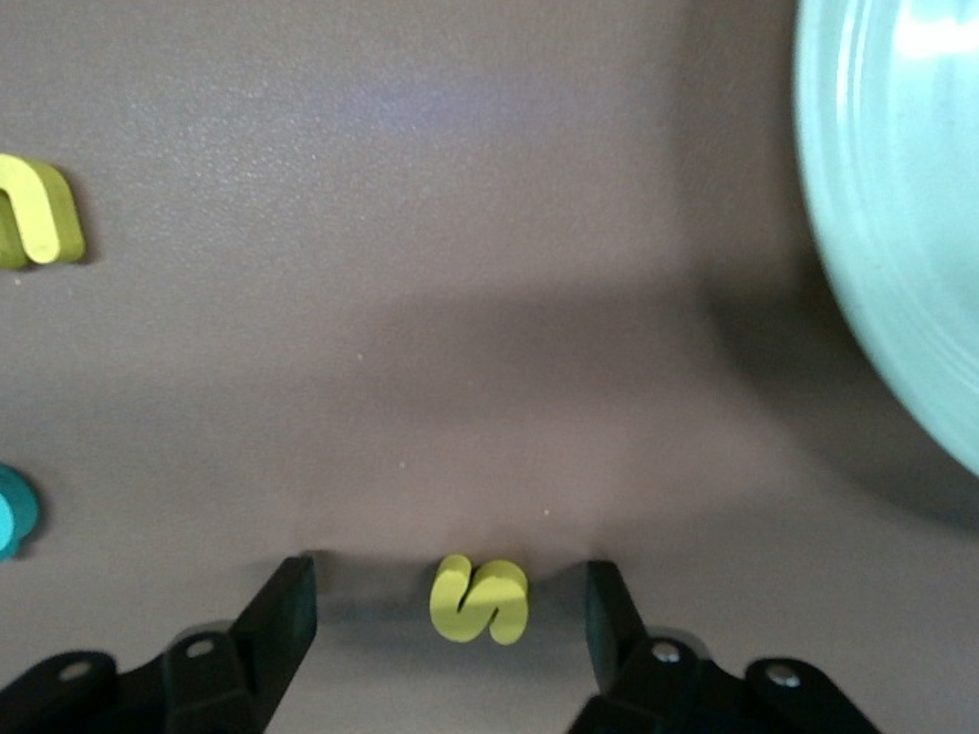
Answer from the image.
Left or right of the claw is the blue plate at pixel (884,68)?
right
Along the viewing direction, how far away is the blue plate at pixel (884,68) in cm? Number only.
11.2
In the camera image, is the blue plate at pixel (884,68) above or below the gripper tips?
above
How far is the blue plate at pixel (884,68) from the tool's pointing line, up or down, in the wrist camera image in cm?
12.2 up
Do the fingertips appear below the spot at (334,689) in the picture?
no
